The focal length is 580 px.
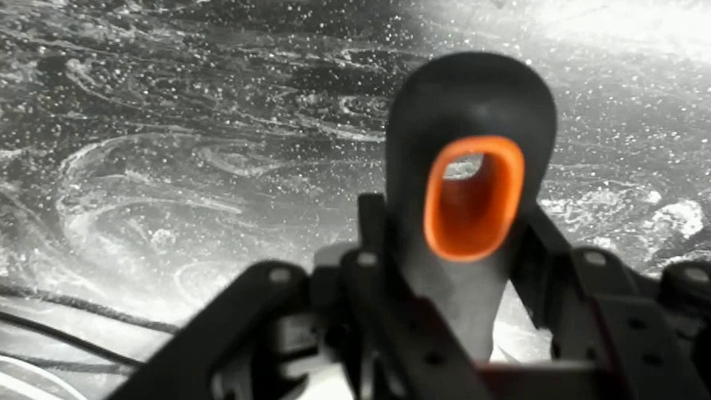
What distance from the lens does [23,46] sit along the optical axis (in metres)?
0.29

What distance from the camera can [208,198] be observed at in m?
0.38

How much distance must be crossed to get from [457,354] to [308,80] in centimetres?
24.8

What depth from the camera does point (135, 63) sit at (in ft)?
1.00

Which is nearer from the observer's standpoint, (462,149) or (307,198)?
(462,149)

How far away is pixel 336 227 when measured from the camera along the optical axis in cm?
40.6

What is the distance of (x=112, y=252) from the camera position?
0.41 metres

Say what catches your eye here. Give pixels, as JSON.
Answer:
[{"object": "black cable", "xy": [25, 323]}]

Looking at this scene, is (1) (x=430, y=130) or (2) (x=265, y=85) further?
(2) (x=265, y=85)

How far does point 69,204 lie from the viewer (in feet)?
1.23

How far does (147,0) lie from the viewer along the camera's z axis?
0.922 ft

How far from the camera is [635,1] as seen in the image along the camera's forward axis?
29.8 cm

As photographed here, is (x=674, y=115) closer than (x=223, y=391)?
No

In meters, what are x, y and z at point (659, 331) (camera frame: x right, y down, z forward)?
(0.049, 0.021, 0.098)

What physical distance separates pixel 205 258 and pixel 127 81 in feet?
0.50

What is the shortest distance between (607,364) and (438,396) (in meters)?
0.03

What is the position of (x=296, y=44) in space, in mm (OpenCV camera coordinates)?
(-31, -82, 303)

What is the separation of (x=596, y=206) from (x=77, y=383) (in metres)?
0.46
